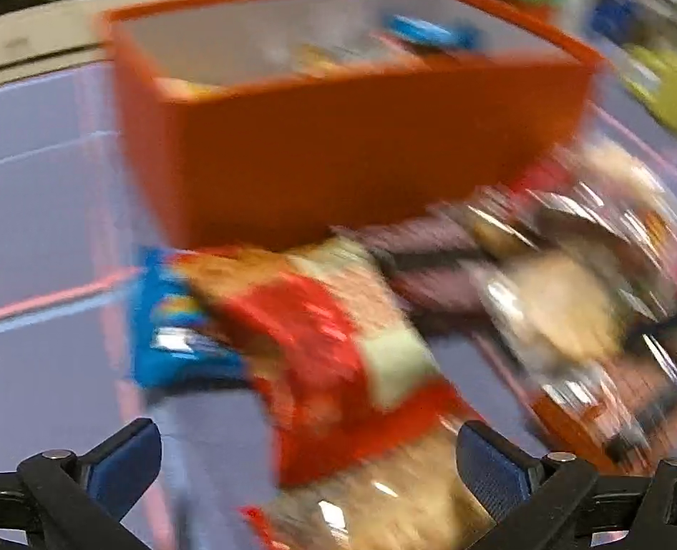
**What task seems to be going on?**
Probably picking up packaged items, perhaps to put them in the box

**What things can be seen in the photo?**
An open orange box, packaged items in shiny wrappers, a tablecloth with lines, and gripper fingers

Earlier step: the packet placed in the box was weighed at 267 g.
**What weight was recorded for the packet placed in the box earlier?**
The packet was recorded at 267 g.

**Tell me which of the point at 590,335 and the point at 57,50 is more distant from the lens. Use a full sentence.**
Of the point at 590,335 and the point at 57,50, the one farther from the camera is the point at 57,50.

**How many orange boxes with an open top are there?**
One

